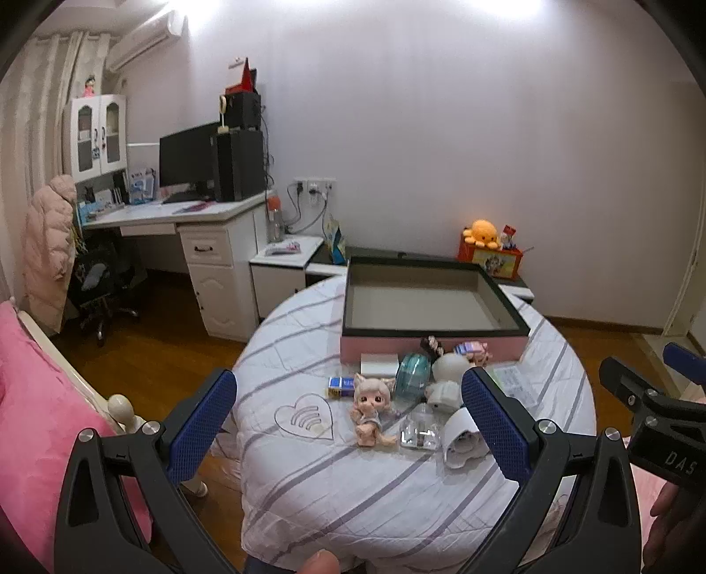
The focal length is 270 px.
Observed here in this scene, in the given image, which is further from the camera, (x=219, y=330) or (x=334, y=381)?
(x=219, y=330)

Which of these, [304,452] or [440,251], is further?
[440,251]

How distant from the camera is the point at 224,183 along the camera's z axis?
118.4 centimetres

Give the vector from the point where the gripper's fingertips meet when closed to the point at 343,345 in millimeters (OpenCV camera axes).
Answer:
(-3, 36, 219)

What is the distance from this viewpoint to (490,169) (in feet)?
4.026

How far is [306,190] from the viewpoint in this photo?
1.463 meters

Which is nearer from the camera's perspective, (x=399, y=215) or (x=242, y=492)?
(x=242, y=492)

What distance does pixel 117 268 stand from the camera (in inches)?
51.20

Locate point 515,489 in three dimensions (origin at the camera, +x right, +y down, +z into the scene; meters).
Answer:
(0.175, 0.205, 0.183)

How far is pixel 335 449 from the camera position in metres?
0.246

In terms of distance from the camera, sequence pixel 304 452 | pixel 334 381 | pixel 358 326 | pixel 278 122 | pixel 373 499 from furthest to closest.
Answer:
pixel 278 122 > pixel 358 326 > pixel 334 381 > pixel 304 452 > pixel 373 499

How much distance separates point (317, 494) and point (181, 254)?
2168mm

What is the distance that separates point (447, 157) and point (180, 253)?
200.7 cm

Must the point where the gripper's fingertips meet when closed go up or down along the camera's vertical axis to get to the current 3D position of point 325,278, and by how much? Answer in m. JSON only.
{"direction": "up", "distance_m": 0.095}

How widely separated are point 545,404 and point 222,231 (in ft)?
4.028

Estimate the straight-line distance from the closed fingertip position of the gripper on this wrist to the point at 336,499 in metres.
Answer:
0.172

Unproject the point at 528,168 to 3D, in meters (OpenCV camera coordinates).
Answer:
(1.027, -0.690, 1.162)

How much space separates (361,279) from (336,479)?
392 millimetres

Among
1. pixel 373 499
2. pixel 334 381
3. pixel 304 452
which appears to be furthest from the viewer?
pixel 334 381

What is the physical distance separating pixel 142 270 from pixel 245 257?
154.7 centimetres

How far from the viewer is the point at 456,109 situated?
3.641ft

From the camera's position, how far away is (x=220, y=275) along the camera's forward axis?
47.67 inches

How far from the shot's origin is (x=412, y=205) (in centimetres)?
141.4

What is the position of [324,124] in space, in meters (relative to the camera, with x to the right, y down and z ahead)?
(-0.120, -0.899, 1.272)

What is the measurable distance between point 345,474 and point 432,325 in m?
0.281

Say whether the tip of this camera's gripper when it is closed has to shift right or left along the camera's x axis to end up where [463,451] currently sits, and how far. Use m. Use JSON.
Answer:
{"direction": "right", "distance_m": 0.119}

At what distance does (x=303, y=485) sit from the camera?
0.688 ft
